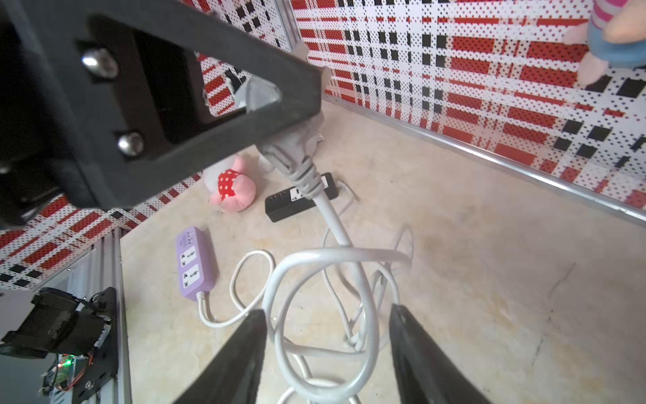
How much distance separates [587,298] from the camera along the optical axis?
0.281 m

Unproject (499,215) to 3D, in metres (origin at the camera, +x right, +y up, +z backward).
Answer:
(0.287, -0.027, -0.372)

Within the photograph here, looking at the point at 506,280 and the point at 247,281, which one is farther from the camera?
the point at 247,281

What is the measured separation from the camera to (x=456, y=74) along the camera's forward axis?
440mm

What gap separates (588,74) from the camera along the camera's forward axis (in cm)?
22.8

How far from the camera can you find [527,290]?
0.996 ft

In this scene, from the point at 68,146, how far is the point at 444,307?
1.267ft

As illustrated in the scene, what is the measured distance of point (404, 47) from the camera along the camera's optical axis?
0.484 m

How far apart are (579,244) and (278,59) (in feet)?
1.492

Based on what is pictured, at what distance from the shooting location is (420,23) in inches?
16.86

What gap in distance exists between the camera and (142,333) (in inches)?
17.02

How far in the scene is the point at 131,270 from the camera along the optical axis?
1.779 ft

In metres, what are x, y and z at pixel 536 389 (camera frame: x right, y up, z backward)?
(0.233, -0.197, -0.250)

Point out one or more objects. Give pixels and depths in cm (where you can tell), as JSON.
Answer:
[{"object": "white cable", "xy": [335, 224]}, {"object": "black power strip", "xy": [301, 199]}, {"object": "pink plush", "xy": [232, 189], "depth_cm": 51.5}]

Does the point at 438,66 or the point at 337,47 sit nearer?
the point at 438,66

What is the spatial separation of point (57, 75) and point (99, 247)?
32.09 inches

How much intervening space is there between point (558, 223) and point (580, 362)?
0.574 feet

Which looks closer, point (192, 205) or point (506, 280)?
point (506, 280)
